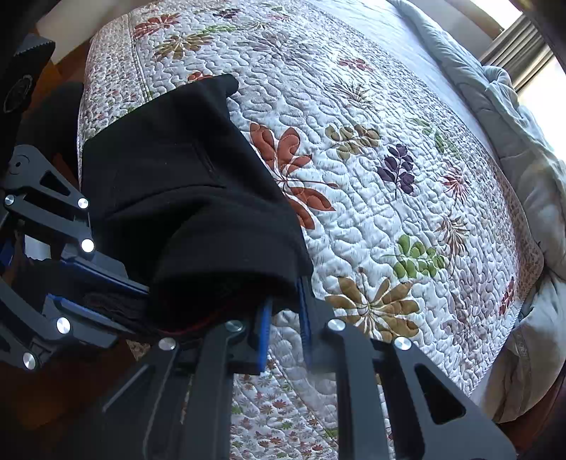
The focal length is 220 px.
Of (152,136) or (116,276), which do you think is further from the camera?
(152,136)

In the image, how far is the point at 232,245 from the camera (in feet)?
0.307

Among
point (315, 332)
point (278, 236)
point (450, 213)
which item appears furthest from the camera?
point (450, 213)

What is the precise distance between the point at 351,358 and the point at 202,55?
465 mm

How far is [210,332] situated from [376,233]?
8.36 inches

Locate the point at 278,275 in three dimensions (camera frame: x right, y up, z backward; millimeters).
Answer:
(-3, -19, -94)

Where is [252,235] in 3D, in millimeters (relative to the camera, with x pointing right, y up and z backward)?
(-15, -2, -100)

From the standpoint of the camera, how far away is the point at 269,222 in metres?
0.111

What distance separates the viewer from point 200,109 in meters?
0.201

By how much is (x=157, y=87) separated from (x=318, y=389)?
0.485 m

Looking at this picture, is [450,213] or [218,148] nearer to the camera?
[218,148]

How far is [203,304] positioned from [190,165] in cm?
14.6

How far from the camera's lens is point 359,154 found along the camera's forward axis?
0.865 ft

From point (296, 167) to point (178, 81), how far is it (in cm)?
25.8

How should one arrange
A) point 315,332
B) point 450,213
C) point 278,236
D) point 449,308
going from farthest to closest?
1. point 450,213
2. point 449,308
3. point 278,236
4. point 315,332

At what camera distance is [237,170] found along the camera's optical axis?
188 millimetres

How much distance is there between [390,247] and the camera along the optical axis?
0.234 m

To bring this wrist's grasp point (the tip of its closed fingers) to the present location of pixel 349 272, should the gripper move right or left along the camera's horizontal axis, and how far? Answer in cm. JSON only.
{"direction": "right", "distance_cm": 6.7}

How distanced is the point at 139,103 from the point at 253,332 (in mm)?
372

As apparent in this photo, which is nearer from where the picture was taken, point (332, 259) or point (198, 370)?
point (198, 370)

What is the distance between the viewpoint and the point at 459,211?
27.3cm

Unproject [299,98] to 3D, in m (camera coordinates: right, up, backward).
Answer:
(0.022, 0.193, -0.273)

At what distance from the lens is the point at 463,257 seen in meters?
0.252

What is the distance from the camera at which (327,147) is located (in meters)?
0.256

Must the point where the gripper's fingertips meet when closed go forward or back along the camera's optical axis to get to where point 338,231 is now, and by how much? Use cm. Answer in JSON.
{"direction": "forward", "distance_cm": 9.8}

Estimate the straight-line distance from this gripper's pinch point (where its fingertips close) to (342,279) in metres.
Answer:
0.104

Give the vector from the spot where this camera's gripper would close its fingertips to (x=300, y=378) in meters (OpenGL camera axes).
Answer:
(0.016, -0.116, -0.061)
